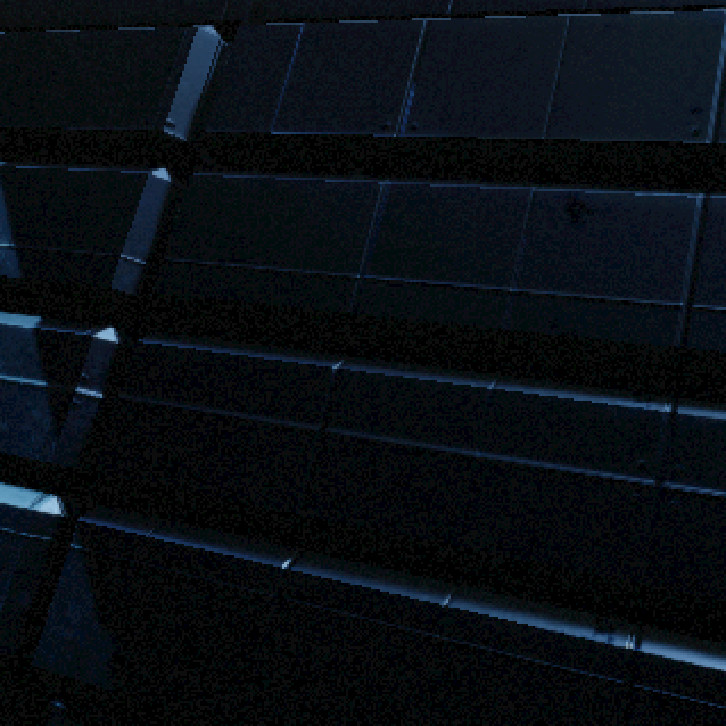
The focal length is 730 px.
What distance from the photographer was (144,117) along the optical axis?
14.7 ft

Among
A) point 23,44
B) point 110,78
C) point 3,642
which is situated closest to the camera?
point 3,642

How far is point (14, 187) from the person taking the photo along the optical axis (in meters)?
4.74

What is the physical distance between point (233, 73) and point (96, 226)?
3.69ft

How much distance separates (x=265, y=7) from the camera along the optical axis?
4.70 metres

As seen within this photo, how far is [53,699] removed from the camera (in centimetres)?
376

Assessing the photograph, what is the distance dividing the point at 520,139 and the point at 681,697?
8.20 ft

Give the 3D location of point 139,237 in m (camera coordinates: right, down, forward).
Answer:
(-1.15, -0.66, 4.26)

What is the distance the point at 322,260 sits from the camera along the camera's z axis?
3663mm

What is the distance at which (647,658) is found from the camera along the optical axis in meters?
2.48

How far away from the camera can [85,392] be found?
13.3ft

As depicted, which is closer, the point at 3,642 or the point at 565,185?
the point at 565,185

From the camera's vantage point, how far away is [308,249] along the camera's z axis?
372 cm

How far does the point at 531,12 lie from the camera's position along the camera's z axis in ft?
12.8

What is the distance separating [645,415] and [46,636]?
9.57ft

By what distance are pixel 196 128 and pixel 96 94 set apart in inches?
26.6

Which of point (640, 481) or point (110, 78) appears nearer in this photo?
point (640, 481)

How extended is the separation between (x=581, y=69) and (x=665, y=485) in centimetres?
201

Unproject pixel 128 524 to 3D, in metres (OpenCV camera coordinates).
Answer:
(-1.08, 0.78, 3.68)

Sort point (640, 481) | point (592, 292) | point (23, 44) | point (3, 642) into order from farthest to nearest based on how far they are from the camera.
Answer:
point (23, 44) > point (3, 642) > point (592, 292) > point (640, 481)

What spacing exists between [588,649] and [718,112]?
7.66ft

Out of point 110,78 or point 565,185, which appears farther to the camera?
point 110,78

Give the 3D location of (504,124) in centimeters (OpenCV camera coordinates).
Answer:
(69, -113, 347)
